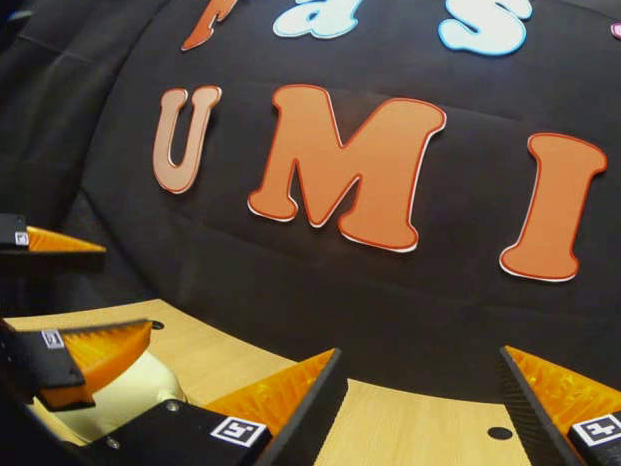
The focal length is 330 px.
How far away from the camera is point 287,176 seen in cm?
66.1

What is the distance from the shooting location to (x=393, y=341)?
2.054 feet

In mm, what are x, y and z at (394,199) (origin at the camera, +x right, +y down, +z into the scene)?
(153, -70, 572)

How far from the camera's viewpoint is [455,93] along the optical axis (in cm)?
50.9

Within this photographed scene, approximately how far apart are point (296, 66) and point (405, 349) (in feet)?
2.445

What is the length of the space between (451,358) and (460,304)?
5.85 inches

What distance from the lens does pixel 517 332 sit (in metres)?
0.514

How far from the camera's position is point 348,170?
0.603 metres

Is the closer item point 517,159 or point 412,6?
point 517,159

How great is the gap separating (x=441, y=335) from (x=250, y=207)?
50.5 cm

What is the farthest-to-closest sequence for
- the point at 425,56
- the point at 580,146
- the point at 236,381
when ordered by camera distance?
the point at 236,381 → the point at 425,56 → the point at 580,146

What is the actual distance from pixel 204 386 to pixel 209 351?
157 mm

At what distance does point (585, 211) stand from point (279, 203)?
0.613 m

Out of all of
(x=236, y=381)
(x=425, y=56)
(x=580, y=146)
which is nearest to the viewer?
(x=580, y=146)

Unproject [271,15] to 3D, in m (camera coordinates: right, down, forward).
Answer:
(-0.169, -0.645, 0.687)

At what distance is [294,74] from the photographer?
653mm

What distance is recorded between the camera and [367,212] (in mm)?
597

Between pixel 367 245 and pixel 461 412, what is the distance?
0.483 metres

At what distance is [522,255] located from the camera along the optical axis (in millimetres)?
491

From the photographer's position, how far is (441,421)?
0.534 metres

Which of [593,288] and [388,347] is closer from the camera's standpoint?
[593,288]

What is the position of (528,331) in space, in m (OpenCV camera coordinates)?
(0.410, 0.237, 0.504)

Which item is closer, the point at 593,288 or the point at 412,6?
the point at 593,288
